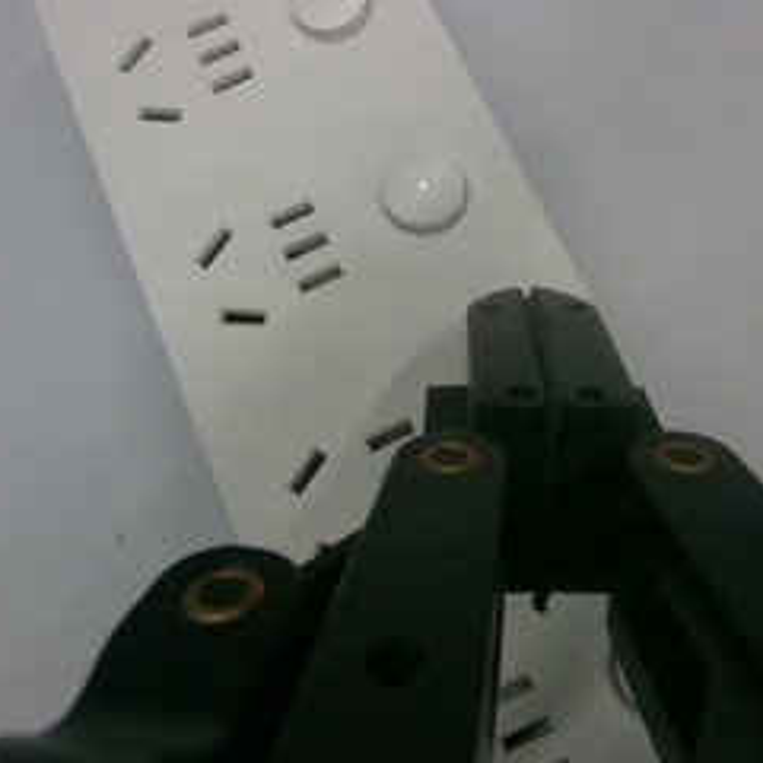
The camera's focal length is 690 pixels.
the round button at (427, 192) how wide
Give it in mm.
14
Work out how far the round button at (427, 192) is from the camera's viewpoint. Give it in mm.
117
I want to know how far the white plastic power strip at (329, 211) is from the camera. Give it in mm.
119
